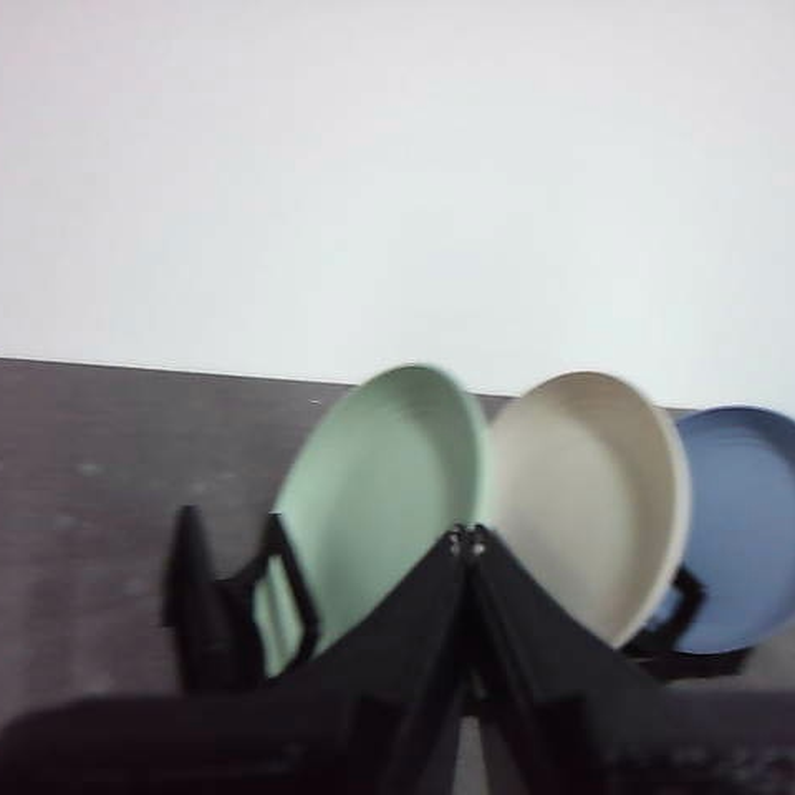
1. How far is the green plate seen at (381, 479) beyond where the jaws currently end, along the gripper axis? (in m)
Depth-wise, along the approach, the green plate seen at (381, 479) lies in front of the fingers by 0.304 m.
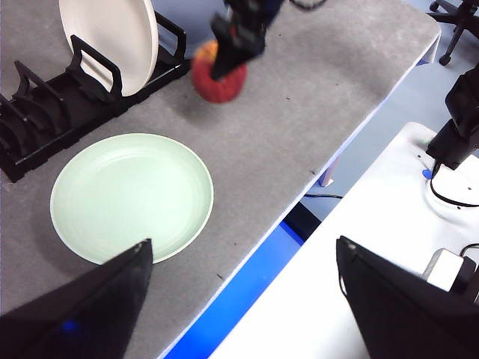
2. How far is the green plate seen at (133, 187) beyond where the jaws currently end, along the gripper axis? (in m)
Depth-wise, along the approach, the green plate seen at (133, 187) lies in front of the fingers by 0.321 m.
